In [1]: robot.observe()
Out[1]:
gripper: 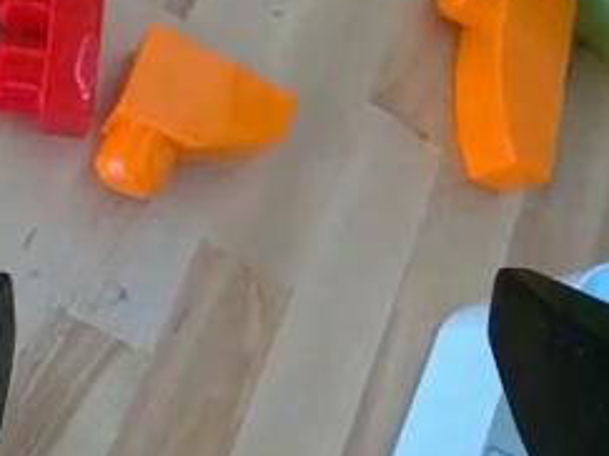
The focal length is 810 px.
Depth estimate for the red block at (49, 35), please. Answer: 10.6 inches
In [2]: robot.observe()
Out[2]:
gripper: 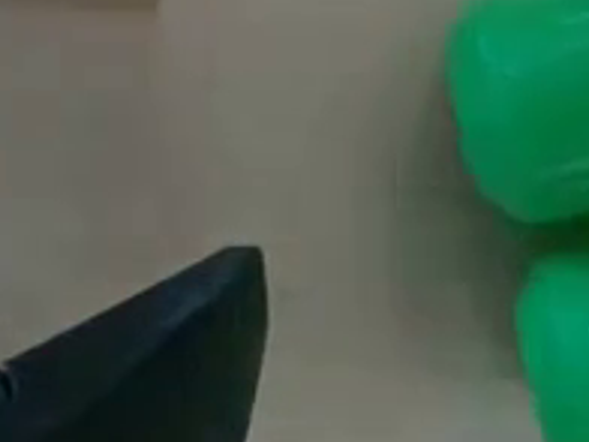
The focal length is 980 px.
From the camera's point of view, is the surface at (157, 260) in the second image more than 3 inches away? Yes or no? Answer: Yes
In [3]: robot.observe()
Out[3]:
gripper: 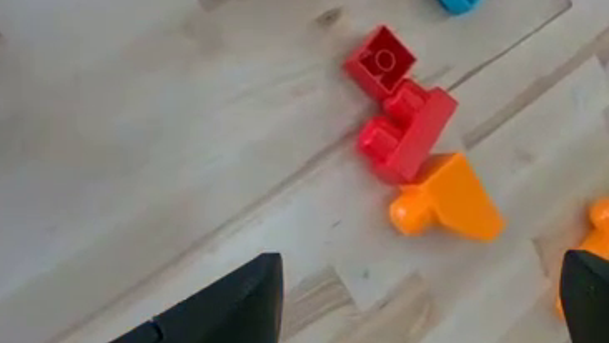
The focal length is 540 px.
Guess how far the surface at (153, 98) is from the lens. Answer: 12.2 inches
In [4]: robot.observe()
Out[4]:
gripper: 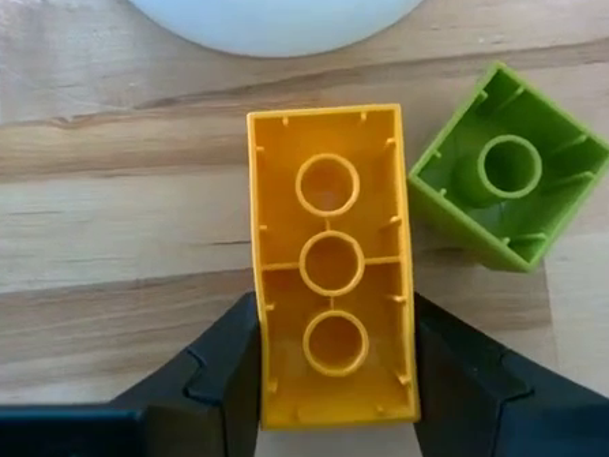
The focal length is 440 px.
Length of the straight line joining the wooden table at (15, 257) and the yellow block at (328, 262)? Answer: 3.2 inches
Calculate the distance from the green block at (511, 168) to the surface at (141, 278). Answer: 3.6 inches
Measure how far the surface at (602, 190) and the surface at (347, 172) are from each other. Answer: 2.8 inches
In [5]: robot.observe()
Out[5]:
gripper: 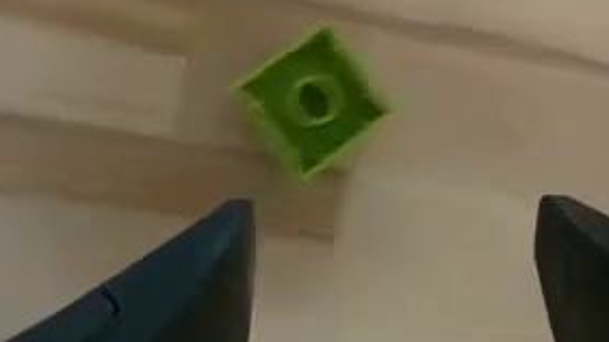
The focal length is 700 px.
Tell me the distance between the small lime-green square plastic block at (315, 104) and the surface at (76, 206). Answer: 2.9 inches
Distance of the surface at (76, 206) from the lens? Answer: 7.9 inches
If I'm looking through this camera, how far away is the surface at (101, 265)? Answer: 7.9 inches
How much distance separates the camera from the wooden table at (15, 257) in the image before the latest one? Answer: 4.4 inches
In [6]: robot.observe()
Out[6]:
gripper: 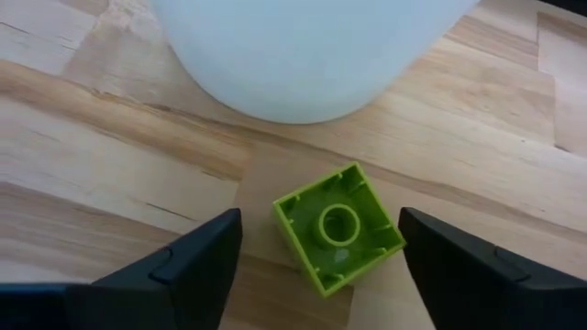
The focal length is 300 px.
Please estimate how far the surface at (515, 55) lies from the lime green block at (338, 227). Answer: 5.7 inches
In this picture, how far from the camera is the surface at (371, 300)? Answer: 4.3 inches
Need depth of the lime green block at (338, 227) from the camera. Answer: 4.0 inches
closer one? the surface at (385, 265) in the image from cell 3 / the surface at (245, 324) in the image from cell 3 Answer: The surface at (245, 324) in the image from cell 3
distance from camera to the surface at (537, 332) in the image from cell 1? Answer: 3.9 inches
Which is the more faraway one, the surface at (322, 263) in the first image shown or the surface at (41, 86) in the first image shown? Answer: The surface at (322, 263) in the first image shown
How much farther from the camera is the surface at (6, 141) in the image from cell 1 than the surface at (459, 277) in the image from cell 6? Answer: 8.4 inches
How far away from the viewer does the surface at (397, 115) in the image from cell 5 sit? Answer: 8.5 inches
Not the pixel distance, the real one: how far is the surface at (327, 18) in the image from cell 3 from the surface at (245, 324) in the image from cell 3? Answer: 11.2 inches
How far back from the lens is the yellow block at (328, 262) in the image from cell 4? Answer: 3.7 inches
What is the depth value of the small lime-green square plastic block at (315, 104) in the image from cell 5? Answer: 7.5 inches
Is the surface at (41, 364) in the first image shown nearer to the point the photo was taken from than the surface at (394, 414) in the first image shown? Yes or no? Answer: Yes
